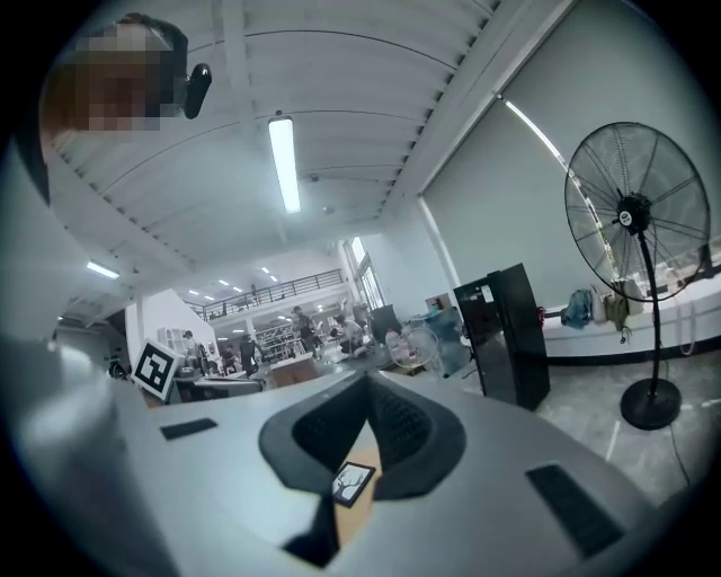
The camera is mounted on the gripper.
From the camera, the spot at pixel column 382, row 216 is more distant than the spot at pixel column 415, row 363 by 1.0 m.
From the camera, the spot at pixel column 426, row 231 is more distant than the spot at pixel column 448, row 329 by 0.4 m.
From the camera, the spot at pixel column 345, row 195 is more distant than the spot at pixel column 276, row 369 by 0.3 m.
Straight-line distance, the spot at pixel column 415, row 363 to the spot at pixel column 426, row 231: 2.0 m.
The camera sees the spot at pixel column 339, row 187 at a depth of 2.3 m.
